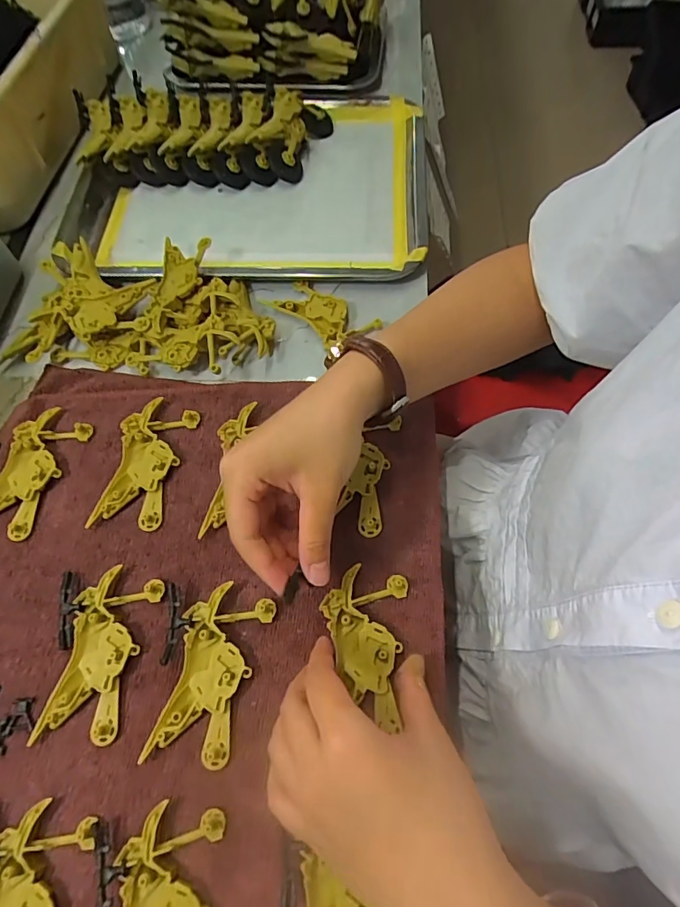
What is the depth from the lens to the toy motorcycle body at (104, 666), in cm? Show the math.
Edges: (154, 579), (96, 747)
Actual size parallel to the image plane: about 11.2 cm
Size in the image = sqrt((154 - 96)^2 + (747 - 579)^2) = 178 px
Focal length: about 480 px
Distance = focal length * actual size / size in the image = 480 * 11.2 / 178 = 30.2 cm
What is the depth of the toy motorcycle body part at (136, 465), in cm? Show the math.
Edges: (157, 397), (111, 517)
Actual size parallel to the image plane: about 9.6 cm
Size in the image = sqrt((157 - 111)^2 + (517 - 397)^2) = 129 px
Distance = focal length * actual size / size in the image = 480 * 9.6 / 129 = 35.7 cm
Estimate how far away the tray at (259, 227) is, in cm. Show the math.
Edges: (115, 198), (426, 198)
Actual size parallel to the image plane: about 32.2 cm
Size in the image = 426 - 115 = 311 px
Distance = focal length * actual size / size in the image = 480 * 32.2 / 311 = 49.7 cm
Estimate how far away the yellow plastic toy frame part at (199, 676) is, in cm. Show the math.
Edges: (265, 597), (209, 771)
Actual size parallel to the image plane: about 11.3 cm
Size in the image = sqrt((265 - 209)^2 + (771 - 597)^2) = 183 px
Distance = focal length * actual size / size in the image = 480 * 11.3 / 183 = 29.6 cm
